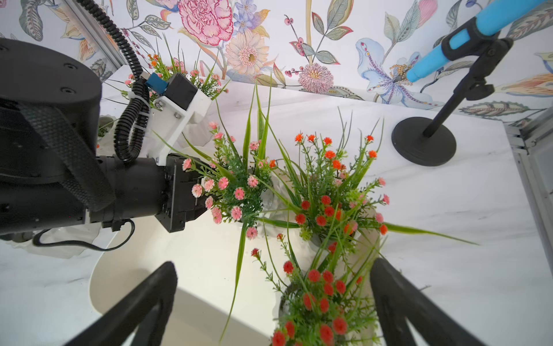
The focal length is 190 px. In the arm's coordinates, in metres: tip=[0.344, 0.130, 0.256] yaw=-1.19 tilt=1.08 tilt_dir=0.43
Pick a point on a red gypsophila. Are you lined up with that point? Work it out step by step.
Red gypsophila: at (323, 296)
Spot straight below the gripper: (286, 301)
Offset right in the picture ~ 0.035 m
Offset up in the picture ~ -0.003 m
Picture right, in the arm's axes = (cos(yaw), sin(yaw)) = (cos(-1.19), sin(-1.19)) = (0.372, -0.928)
Picture up, in the arm's axes = (-sin(yaw), cos(yaw)) = (0.928, 0.372)
Move = offset right * picture right + offset up * picture up = 0.035 * (0.372, -0.928) + (-0.003) * (0.928, 0.372) = (0.010, -0.034) m
New position = tip + move = (0.344, 0.130) + (0.010, -0.034) = (0.354, 0.096) m
Length of the move = sqrt(0.010**2 + (-0.034)**2) = 0.035 m
Lined up (within 0.02 m)? 0.035 >= 0.02, so no
